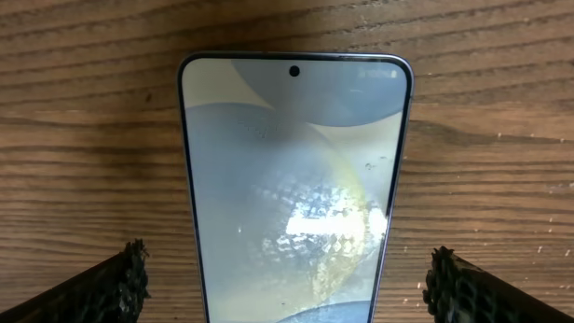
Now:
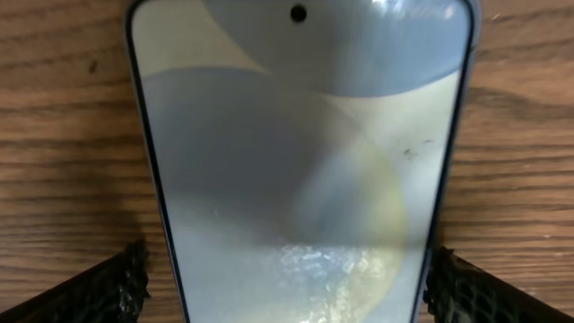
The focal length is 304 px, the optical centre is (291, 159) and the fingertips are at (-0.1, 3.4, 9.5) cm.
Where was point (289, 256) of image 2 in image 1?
[283, 238]
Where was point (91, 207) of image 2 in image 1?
[137, 198]
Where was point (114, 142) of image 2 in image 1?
[158, 150]
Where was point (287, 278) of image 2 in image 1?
[281, 255]
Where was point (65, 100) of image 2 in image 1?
[126, 120]
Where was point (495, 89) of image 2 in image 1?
[432, 122]
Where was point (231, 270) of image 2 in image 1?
[240, 248]
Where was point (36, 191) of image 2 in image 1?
[97, 185]
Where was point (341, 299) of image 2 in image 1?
[321, 272]
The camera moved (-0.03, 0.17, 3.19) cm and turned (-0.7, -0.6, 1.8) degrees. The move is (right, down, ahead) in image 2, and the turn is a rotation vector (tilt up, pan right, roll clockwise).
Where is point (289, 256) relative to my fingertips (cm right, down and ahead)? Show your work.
Same point in image 1: (283, 238)
Lens distortion: small
With the camera's turn undone = (283, 238) rotated by (0.7, 0.6, -1.8) degrees = (289, 234)
Shift in y = 234 - 256 = -22 px
Pixels from centre = 234 - 159 = 75 px
Depth = (focal length * move down - pixels from centre * move ahead) / shift = (304 * 0.17 - 75 * 3.19) / (-22) = (51.68 - 239.25) / (-22) = -187.57 / (-22) = 8.5 cm
Right of the camera = (x - centre x) * depth / focal length = (289 - 291) * 8.5 / 304 = -0.1 cm
Down from the camera = (y - centre y) * depth / focal length = (256 - 159) * 8.5 / 304 = 2.7 cm
From the fingertips = (right, down, depth) - fingertips = (-0.1, 2.7, 8.5) - (-0.1, 3.4, 9.5) = (0.0, -0.7, -1.0) cm
Between the fingers? maybe
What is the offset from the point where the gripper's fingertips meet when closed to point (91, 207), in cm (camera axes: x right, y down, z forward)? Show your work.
Same point in image 1: (137, 198)
Lens distortion: small
With the camera's turn undone = (137, 198) rotated by (0.7, 0.6, -1.8) degrees = (142, 199)
Shift in x = 142 - 91 = 51 px
Pixels from centre = 142 - 291 = -149 px
Depth = (focal length * move right - pixels from centre * move ahead) / shift = (304 * (-0.03) - (-149) * 3.19) / 51 = (-9.12 - (-475.31)) / 51 = 466.19 / 51 = 9.1 cm
Right of the camera = (x - centre x) * depth / focal length = (91 - 291) * 9.1 / 304 = -6.0 cm
Down from the camera = (y - centre y) * depth / focal length = (207 - 159) * 9.1 / 304 = 1.4 cm
From the fingertips = (right, down, depth) - fingertips = (-6.0, 1.4, 9.1) - (-0.1, 3.4, 9.5) = (-5.9, -2.0, -0.4) cm
Between the fingers? no
